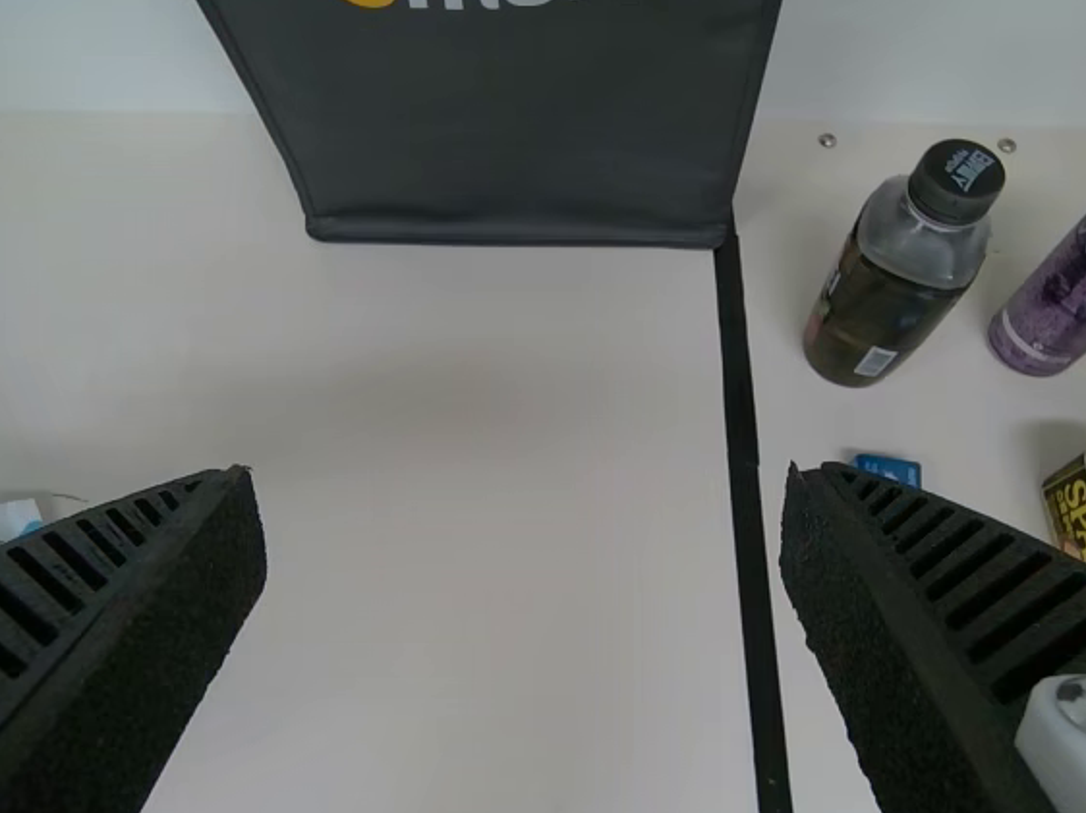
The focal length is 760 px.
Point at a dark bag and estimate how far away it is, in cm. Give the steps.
Location: (520, 132)
Edge pixels: (257, 112), (752, 112)
Size in pixels = 752 - 257 = 495 px
Physical size ≈ 29.1 cm
Distance from the camera = focal length × physical size / size in pixels = 760 × 29.1 / 495 = 44.7 cm
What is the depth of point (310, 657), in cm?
42.0
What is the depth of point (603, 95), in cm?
43.2
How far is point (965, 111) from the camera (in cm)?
59.4
